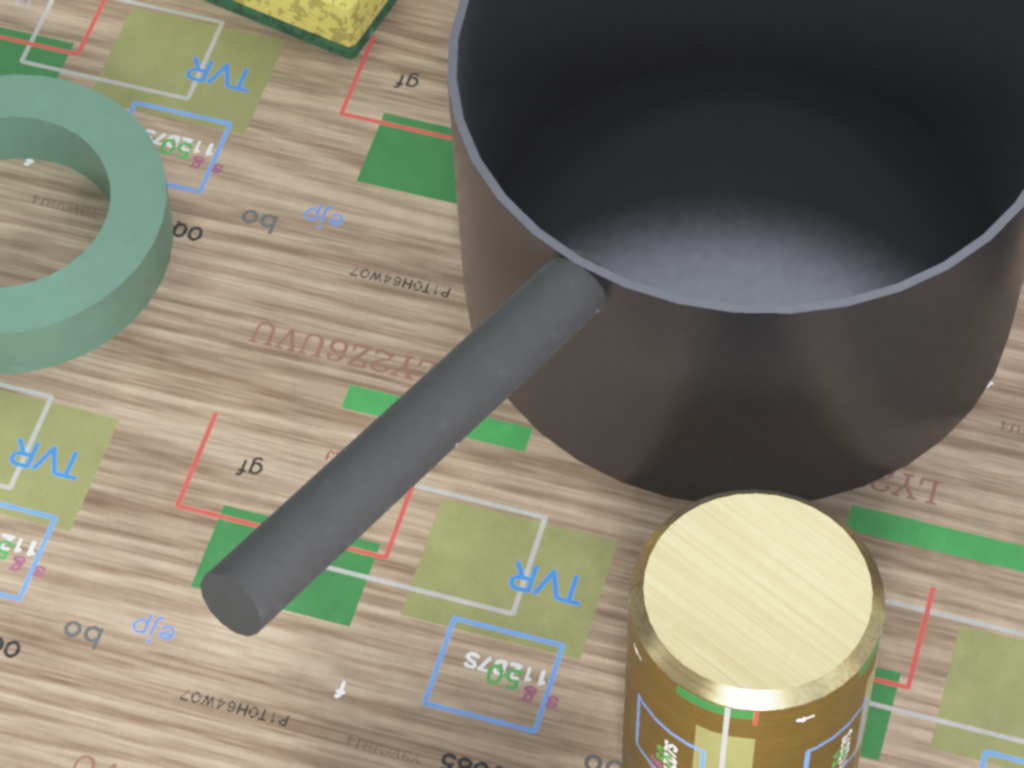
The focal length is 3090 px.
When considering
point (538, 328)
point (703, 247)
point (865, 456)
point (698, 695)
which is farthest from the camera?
point (703, 247)

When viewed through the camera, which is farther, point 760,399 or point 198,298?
point 198,298

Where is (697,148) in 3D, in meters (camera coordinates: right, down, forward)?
(0.067, -0.085, 1.121)

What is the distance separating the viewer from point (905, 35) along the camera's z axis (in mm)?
1099

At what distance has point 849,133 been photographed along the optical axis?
3.688 feet

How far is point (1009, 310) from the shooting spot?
40.68 inches

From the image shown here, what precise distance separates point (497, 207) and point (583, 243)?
0.128m

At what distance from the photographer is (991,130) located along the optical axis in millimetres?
1082

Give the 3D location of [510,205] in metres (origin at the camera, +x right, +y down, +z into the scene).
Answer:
(0.000, -0.056, 0.967)

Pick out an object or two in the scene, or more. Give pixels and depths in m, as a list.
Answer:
- pot (710, 208): 1.105 m

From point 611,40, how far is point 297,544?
0.316m

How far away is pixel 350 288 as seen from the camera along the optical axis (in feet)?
3.582

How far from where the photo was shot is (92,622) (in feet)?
3.332

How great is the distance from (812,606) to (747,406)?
0.113 m

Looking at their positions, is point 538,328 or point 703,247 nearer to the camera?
point 538,328

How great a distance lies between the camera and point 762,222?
1102 mm

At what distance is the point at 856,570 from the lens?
89.6cm

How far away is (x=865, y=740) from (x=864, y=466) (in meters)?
0.097
